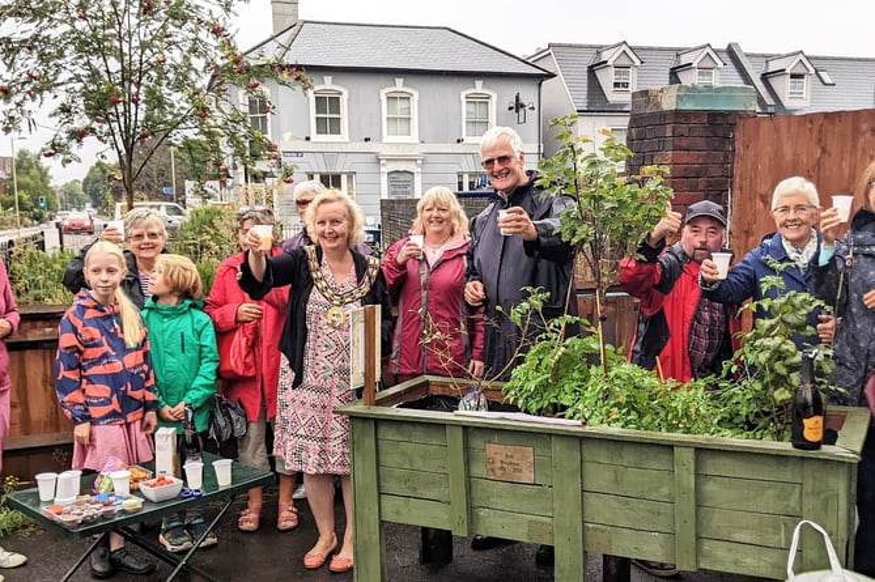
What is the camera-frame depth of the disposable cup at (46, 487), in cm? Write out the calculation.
Edges: (46, 472), (46, 502)
True span parallel to the image plane ≈ 12.9 cm
Span in the image = 502 - 472 = 30 px
Focal length ≈ 780 px
Depth = focal length × true span / span in the image = 780 × 12.9 / 30 = 335.4 cm
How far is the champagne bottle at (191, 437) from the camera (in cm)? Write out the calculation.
Edges: (189, 404), (193, 461)
True span parallel to the image plane ≈ 29.5 cm
Span in the image = √((193 - 189)² + (461 - 404)²) = 57 px
Depth = focal length × true span / span in the image = 780 × 29.5 / 57 = 403.7 cm
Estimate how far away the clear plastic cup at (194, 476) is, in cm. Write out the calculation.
Edges: (194, 460), (193, 490)
True span parallel to the image plane ≈ 13.3 cm
Span in the image = √((194 - 193)² + (490 - 460)²) = 30 px
Depth = focal length × true span / span in the image = 780 × 13.3 / 30 = 345.8 cm
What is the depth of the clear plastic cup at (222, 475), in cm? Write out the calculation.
Edges: (222, 458), (222, 487)
True span parallel to the image plane ≈ 13.3 cm
Span in the image = 487 - 458 = 29 px
Depth = focal length × true span / span in the image = 780 × 13.3 / 29 = 357.7 cm
